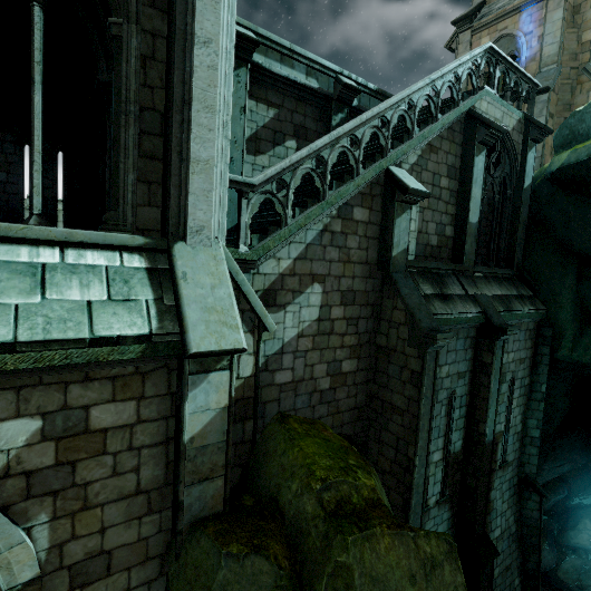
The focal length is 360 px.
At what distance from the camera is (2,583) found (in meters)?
4.13

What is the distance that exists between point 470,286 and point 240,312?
23.4ft

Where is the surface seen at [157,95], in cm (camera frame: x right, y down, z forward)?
(-192, -282, 514)

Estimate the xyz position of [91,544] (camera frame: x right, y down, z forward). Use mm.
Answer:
(-2531, 3119, 4655)

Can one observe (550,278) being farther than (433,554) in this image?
Yes

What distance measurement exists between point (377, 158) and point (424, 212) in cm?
217

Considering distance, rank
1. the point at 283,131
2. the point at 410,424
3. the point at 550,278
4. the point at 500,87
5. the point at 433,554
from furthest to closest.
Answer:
the point at 500,87 → the point at 550,278 → the point at 283,131 → the point at 410,424 → the point at 433,554

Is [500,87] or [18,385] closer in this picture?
[18,385]

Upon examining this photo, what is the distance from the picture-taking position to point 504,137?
37.0 feet

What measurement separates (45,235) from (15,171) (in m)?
11.0

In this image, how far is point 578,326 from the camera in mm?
11543

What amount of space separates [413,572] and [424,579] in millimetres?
189

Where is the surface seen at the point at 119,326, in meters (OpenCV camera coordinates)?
(-2.07, 0.36, 4.38)

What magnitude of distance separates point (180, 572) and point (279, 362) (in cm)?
371

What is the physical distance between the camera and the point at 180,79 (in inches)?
201

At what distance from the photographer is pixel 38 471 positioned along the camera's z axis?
168 inches

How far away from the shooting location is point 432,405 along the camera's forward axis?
8.06 meters

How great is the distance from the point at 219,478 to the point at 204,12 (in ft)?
21.4

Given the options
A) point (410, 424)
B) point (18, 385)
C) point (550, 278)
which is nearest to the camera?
point (18, 385)

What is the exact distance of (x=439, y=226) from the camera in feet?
32.9

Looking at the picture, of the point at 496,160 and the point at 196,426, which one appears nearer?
the point at 196,426

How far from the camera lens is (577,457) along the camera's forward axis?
16.6 metres

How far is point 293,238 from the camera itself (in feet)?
24.1
